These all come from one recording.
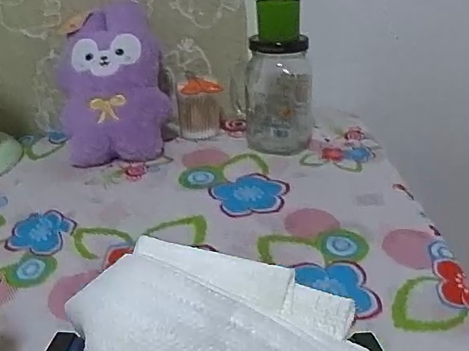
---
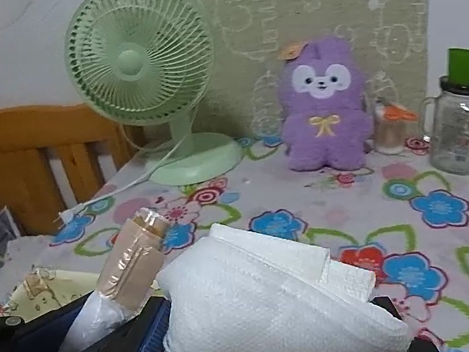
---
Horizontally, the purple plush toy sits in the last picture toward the right.
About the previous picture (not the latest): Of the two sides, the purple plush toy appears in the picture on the left.
